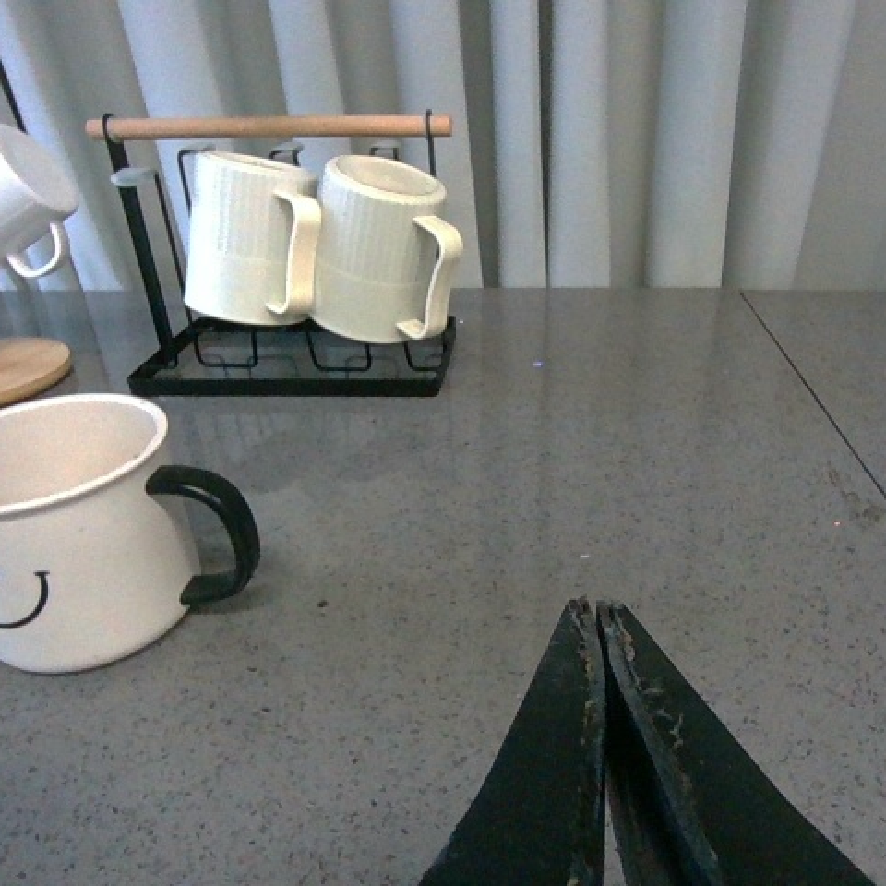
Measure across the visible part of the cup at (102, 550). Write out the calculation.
True size ~ 11.9 cm
Edge pixels: (21, 405), (154, 642)
Apparent size = sqrt((154 - 21)**2 + (642 - 405)**2) = 272 px
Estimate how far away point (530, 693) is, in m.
0.078
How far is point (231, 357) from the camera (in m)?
0.581
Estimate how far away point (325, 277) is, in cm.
46.0
